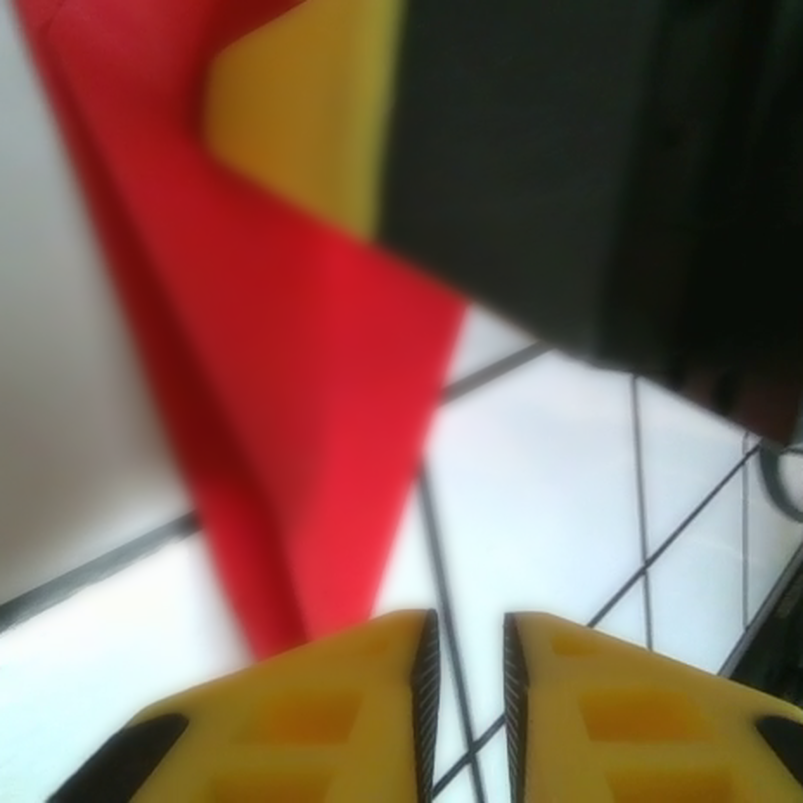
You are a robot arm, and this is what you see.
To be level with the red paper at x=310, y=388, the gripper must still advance 50 mm.
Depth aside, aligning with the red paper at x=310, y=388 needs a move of 31 mm to the left and 14 mm up.
